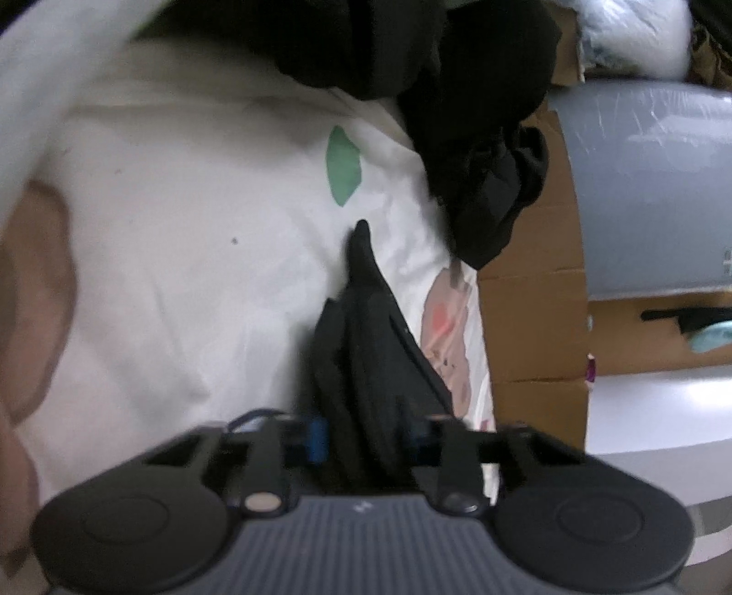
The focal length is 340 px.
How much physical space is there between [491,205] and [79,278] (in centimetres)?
30.6

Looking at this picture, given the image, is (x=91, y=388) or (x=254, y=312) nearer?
(x=91, y=388)

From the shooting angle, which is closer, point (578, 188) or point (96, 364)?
point (96, 364)

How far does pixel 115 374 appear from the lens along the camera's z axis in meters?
0.071

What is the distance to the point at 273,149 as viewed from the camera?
0.128m

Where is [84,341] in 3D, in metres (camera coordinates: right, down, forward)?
(-0.070, 0.005, 0.064)

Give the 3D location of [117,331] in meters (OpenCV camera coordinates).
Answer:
(-0.066, 0.003, 0.073)

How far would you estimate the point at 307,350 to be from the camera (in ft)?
0.467

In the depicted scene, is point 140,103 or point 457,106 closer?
point 140,103

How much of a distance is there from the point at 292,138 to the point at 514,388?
0.600 m

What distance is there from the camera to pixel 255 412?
117 millimetres

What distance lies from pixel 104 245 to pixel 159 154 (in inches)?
1.35

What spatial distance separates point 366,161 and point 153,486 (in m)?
0.203

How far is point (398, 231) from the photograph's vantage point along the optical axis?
0.757 feet

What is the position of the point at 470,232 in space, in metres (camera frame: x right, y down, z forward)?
(0.107, -0.088, 0.316)

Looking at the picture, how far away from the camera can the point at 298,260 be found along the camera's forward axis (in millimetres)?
142

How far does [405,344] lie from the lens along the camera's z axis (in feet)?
0.727

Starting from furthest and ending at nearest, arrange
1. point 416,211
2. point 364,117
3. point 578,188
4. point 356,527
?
point 578,188, point 416,211, point 364,117, point 356,527

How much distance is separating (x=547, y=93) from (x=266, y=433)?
0.683 meters

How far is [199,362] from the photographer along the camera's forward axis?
0.319ft

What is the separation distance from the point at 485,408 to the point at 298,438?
1.524 ft

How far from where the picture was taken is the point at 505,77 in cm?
21.2

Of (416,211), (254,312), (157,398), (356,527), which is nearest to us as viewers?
(356,527)
